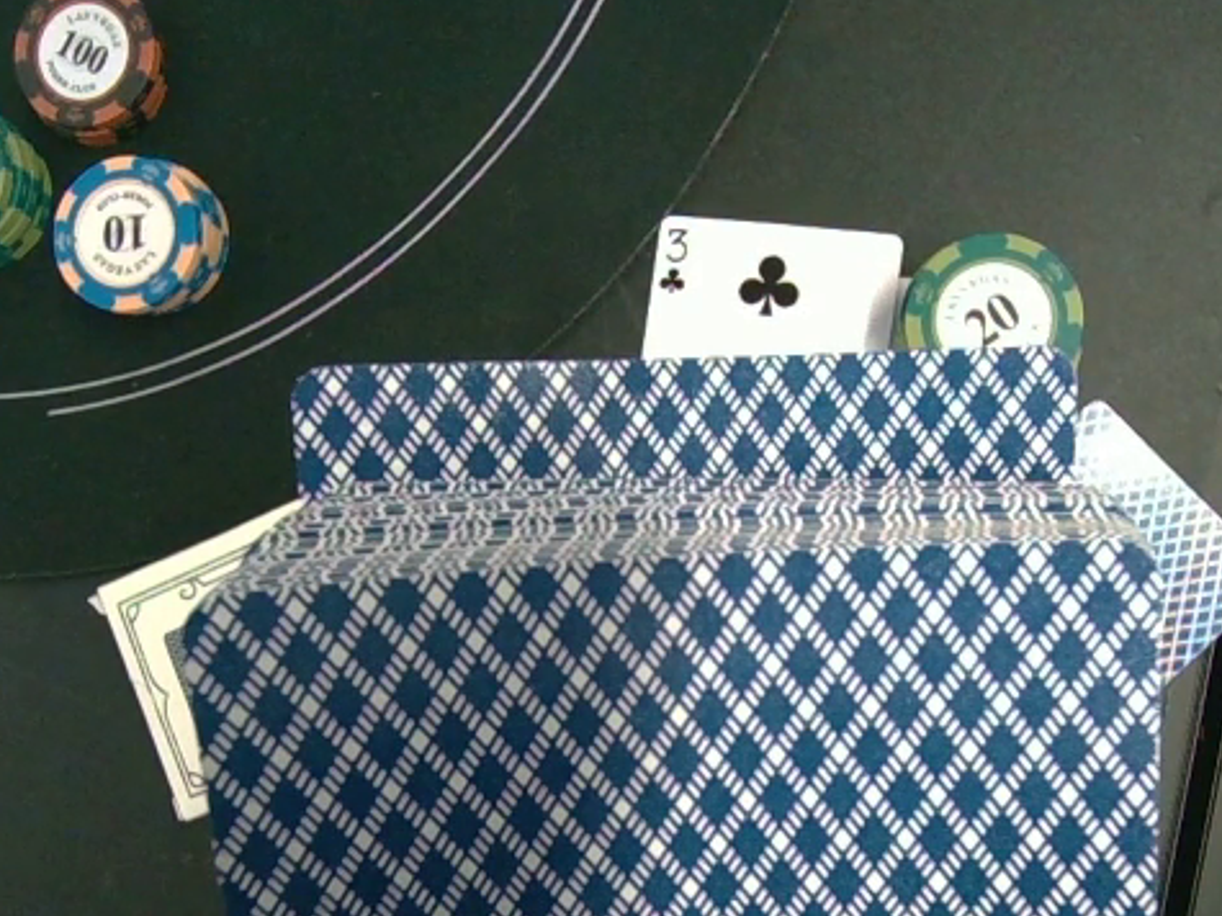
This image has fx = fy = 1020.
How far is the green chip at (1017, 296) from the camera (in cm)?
23.1
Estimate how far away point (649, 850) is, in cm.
6.7
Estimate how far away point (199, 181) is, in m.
0.262
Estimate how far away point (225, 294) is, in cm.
27.2
